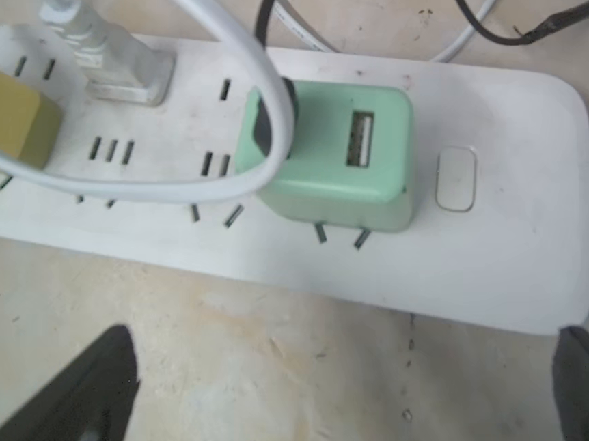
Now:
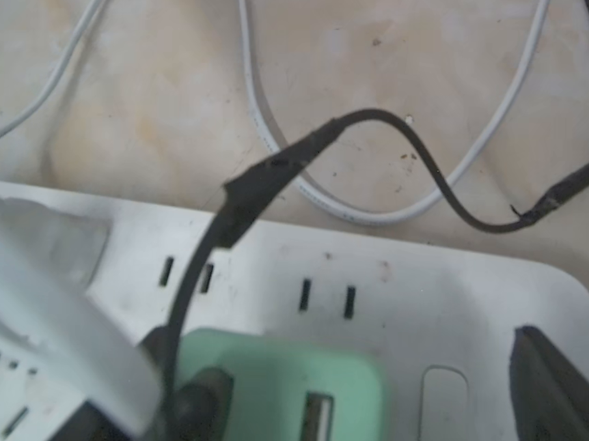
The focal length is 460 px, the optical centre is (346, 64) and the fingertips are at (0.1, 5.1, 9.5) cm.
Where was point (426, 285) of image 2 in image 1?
[442, 90]
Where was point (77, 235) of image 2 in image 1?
[151, 57]
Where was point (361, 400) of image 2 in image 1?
[395, 119]
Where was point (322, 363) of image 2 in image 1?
[363, 93]
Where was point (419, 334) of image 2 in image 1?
[436, 124]
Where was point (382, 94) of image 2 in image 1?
out of view
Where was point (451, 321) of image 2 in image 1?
[463, 115]
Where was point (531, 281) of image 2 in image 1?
[530, 86]
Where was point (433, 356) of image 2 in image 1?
[448, 139]
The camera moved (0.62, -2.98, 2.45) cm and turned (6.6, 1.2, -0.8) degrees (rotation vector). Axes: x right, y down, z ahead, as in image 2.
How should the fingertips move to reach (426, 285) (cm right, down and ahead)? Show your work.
In image 1: (442, 90)
Lens distortion: small, but non-square pixels can throw off triangulation
Estimated depth ≈ 12.7 cm
Right of the camera ≈ 2.2 cm
Down from the camera ≈ 5.7 cm
Offset = (right, down, depth) - fingertips = (2.2, 5.7, 12.7) - (0.1, 5.1, 9.5) = (2.1, 0.6, 3.2) cm
Between the fingers? no
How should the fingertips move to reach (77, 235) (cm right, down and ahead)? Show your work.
In image 1: (151, 57)
Lens distortion: small, but non-square pixels can throw off triangulation
Estimated depth ≈ 13.6 cm
Right of the camera ≈ -8.0 cm
Down from the camera ≈ 4.7 cm
Offset = (right, down, depth) - fingertips = (-8.0, 4.7, 13.6) - (0.1, 5.1, 9.5) = (-8.1, -0.4, 4.1) cm
Between the fingers? no
